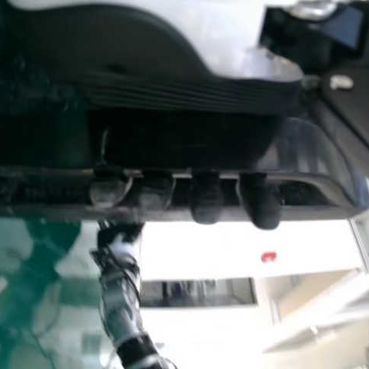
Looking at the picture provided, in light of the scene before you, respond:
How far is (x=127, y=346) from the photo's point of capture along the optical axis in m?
0.36

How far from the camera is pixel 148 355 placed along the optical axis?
0.35 metres

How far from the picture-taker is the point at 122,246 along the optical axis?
1.630ft

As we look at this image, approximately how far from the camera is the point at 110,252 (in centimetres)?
47.4

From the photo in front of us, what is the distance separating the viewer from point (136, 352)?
34.9 centimetres

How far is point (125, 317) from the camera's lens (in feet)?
1.28
